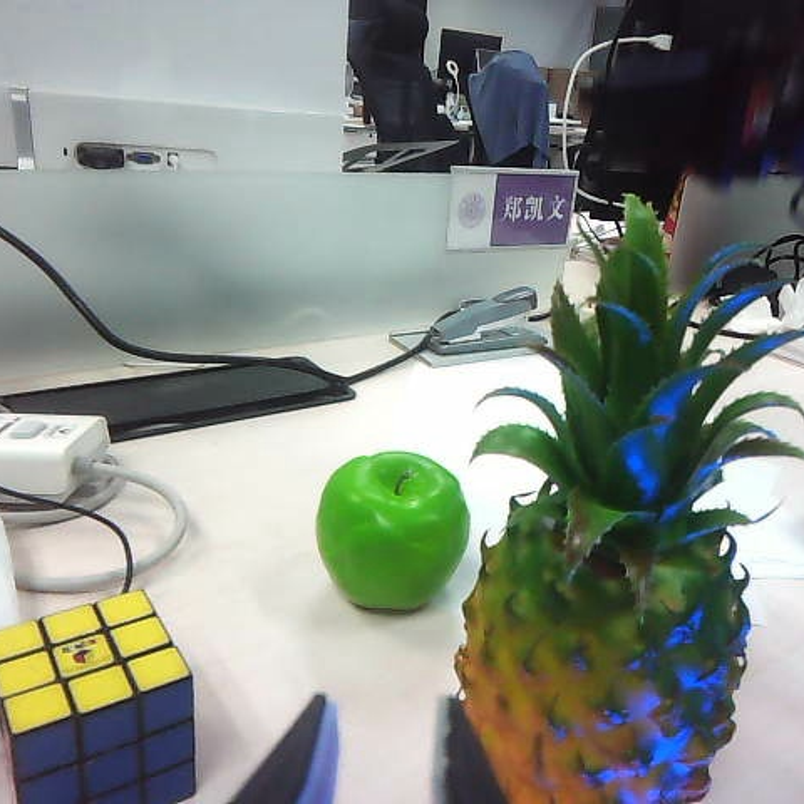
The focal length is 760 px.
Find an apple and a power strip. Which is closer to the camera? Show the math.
Apple: pixel (391, 523), depth ≈ 36.3 cm
Power strip: pixel (27, 453), depth ≈ 42.9 cm
Comparison: 36.3 < 42.9
Answer: apple
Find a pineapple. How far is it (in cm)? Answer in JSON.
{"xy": [600, 660], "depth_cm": 23.7}
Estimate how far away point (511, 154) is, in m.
3.608
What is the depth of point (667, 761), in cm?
24.9
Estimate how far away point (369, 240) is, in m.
0.774
